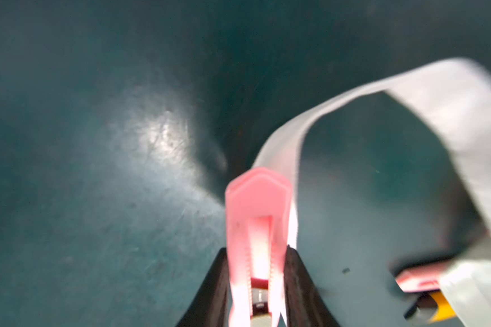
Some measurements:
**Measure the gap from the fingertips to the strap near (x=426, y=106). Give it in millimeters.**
114

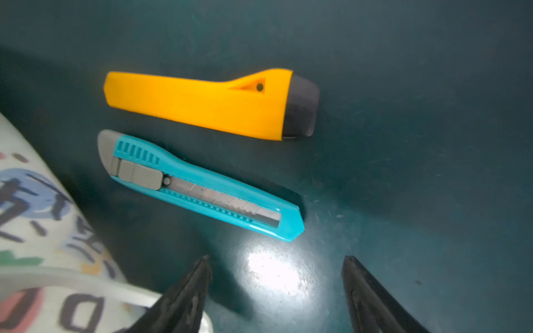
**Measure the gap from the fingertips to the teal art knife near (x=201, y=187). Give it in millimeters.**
71

